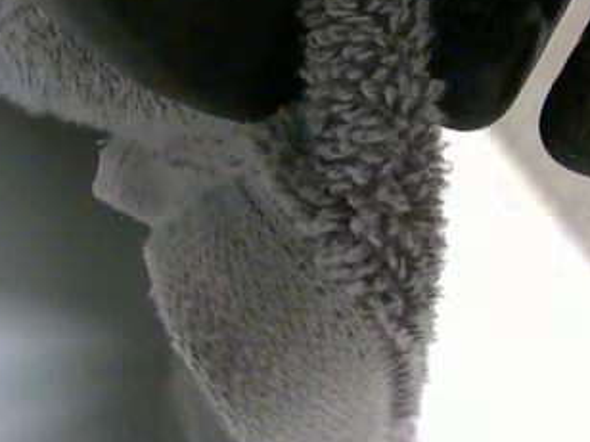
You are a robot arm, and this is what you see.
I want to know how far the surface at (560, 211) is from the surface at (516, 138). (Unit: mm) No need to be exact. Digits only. 73
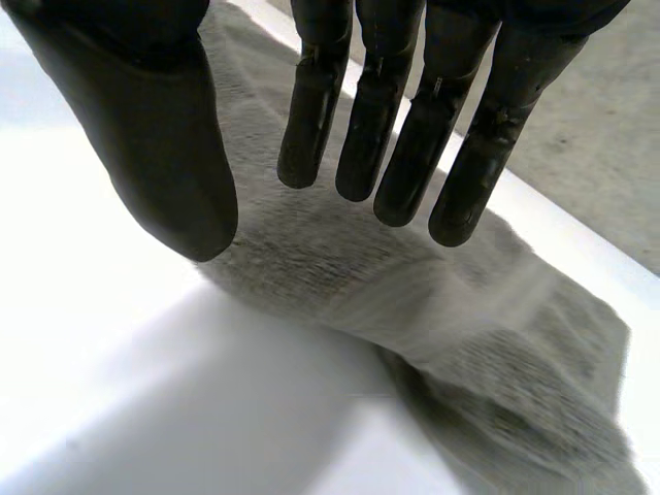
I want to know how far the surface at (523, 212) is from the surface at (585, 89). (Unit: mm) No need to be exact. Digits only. 195
